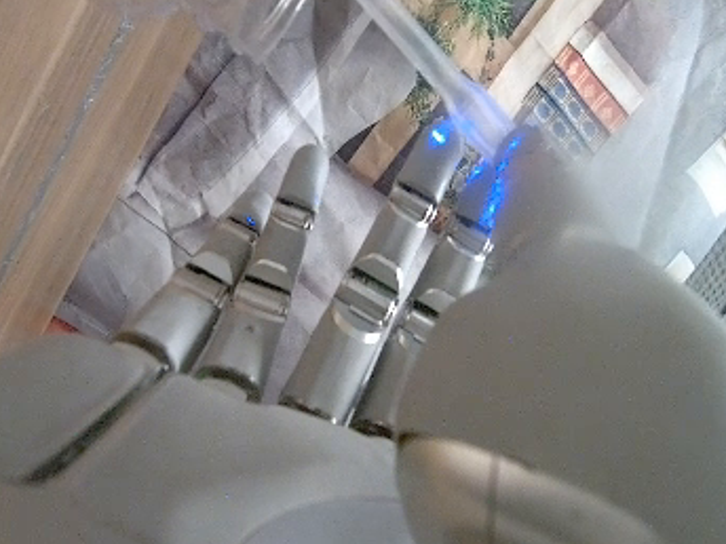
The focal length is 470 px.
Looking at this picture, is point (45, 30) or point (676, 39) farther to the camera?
point (676, 39)

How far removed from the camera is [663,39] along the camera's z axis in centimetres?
71.7

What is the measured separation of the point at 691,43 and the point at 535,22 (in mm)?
242

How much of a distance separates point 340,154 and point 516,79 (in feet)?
0.876

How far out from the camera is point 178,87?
0.625 metres

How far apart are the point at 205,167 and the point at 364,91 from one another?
9.52 inches

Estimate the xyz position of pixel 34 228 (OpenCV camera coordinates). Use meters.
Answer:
(-0.301, -0.036, 0.419)

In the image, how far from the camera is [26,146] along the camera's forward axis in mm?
326

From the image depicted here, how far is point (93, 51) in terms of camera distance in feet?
1.136

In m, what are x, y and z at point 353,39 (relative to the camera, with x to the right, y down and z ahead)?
(-0.015, -0.291, 0.653)

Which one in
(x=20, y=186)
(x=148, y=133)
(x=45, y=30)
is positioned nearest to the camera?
(x=45, y=30)

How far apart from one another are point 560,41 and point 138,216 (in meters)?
0.636

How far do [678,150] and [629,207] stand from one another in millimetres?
101

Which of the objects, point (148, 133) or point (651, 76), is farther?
point (651, 76)

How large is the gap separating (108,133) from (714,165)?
85.6cm

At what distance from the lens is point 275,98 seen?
660 millimetres

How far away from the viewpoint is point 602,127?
73.5cm

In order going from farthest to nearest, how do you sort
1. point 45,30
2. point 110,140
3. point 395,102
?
point 395,102 > point 110,140 > point 45,30

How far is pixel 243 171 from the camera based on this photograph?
2.158 ft

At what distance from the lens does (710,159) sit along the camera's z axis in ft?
2.514

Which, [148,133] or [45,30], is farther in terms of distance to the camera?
[148,133]

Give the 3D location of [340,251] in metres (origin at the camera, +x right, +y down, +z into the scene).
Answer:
(-0.035, -0.027, 0.719)

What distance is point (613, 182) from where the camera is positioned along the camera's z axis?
0.762m
